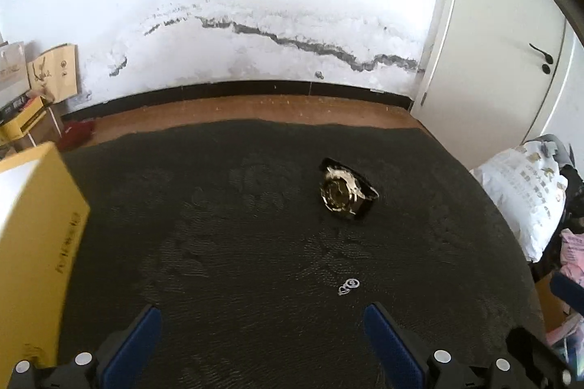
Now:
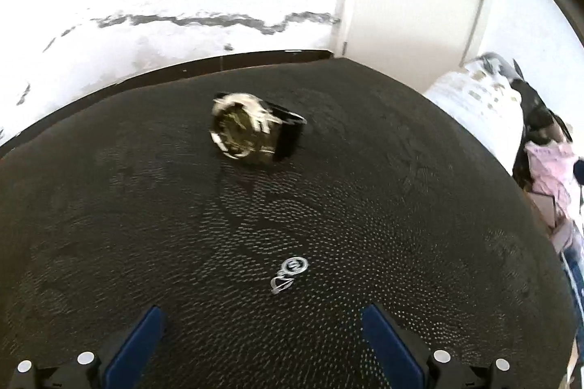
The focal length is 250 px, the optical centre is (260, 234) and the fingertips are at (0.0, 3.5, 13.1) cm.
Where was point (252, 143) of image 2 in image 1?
[344, 204]
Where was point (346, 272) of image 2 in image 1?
[378, 294]
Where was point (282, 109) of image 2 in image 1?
[366, 183]
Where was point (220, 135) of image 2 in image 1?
[325, 192]
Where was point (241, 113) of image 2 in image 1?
[342, 184]
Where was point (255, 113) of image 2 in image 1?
[351, 188]
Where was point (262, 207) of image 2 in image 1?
[342, 245]
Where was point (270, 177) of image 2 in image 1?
[349, 227]
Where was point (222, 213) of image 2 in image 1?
[318, 243]
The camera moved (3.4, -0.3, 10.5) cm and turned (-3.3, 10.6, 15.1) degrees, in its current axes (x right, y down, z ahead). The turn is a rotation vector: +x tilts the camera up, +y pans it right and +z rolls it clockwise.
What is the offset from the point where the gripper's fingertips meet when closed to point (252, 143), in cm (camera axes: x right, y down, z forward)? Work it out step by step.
Same point in image 1: (344, 204)
Lens distortion: small
With the camera's turn undone = (344, 204) rotated by (3.3, -10.6, -15.1) degrees = (284, 177)
Parallax in y = 177 - 143 = 34 px
Pixels from centre = 177 - 234 = -57 px
Depth = (focal length * move down - pixels from centre * move ahead) / parallax = (250 * (-0.3) - (-57) * 10.5) / 34 = (-75 - (-598.5)) / 34 = 523.5 / 34 = 15.4 cm
Right of the camera ~ -0.5 cm
Down from the camera ~ -5.9 cm
From the fingertips = (right, down, depth) - fingertips = (-0.5, -5.9, 15.4) - (0.0, 3.5, 13.1) = (-0.5, -9.4, 2.3) cm
Is that point where the fingertips would close? no
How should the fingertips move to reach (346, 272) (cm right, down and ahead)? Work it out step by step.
Same point in image 1: (378, 294)
Lens distortion: too large to triangulate
Depth ~ 13.2 cm
Right of the camera ~ 4.8 cm
Down from the camera ~ 2.1 cm
From the fingertips = (right, down, depth) - fingertips = (4.8, 2.1, 13.2) - (0.0, 3.5, 13.1) = (4.8, -1.4, 0.1) cm
Is that point where the fingertips would close? maybe
